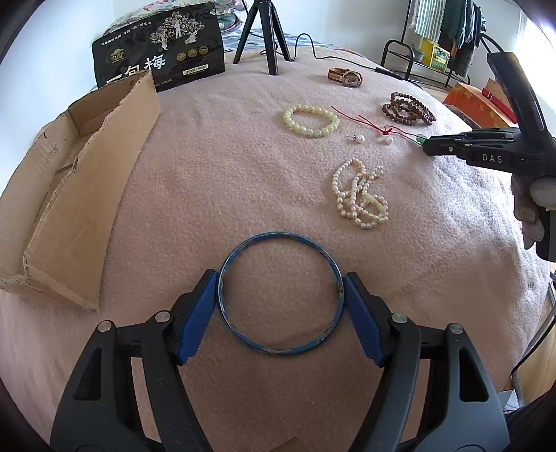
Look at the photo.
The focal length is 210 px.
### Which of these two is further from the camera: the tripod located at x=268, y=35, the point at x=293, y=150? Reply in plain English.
In this photo, of the tripod located at x=268, y=35 and the point at x=293, y=150, the more distant one is the tripod located at x=268, y=35.

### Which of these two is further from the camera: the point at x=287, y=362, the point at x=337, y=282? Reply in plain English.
In this photo, of the point at x=287, y=362 and the point at x=337, y=282, the more distant one is the point at x=337, y=282.

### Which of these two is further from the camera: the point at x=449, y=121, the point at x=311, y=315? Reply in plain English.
In this photo, of the point at x=449, y=121 and the point at x=311, y=315, the more distant one is the point at x=449, y=121.

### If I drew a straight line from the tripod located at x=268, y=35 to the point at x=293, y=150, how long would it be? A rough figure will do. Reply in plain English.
The 3D distance between the tripod located at x=268, y=35 and the point at x=293, y=150 comes to 0.29 m.

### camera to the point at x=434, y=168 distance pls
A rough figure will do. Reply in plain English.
The point at x=434, y=168 sits 0.18 m from the camera.

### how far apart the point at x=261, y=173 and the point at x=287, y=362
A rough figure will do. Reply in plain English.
The distance from the point at x=261, y=173 to the point at x=287, y=362 is 0.13 m.

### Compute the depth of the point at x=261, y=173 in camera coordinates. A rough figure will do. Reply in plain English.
In this image, the depth of the point at x=261, y=173 is roughly 0.16 m.

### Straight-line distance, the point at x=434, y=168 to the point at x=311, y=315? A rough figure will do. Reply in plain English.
The estimated distance from the point at x=311, y=315 to the point at x=434, y=168 is 0.20 m.

